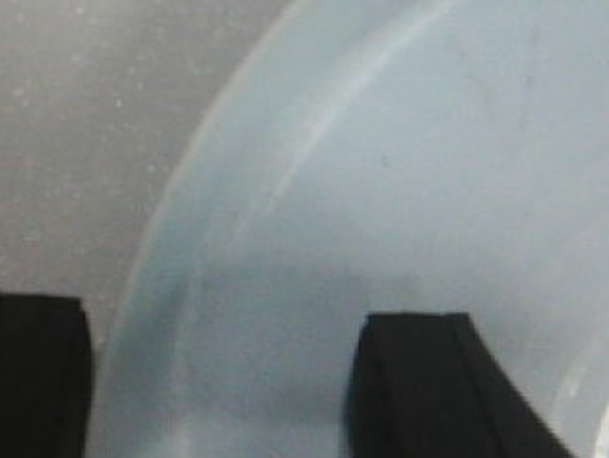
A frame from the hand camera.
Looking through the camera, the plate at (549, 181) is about 0.13 m away.
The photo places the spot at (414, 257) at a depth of 0.13 m.
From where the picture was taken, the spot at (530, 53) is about 0.13 m away.
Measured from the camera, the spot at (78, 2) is 0.13 m away.
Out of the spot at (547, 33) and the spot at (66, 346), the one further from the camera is the spot at (547, 33).
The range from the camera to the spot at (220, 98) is 0.12 m.
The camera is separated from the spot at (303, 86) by 0.12 m.
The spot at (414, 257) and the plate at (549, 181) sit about 0.02 m from each other.
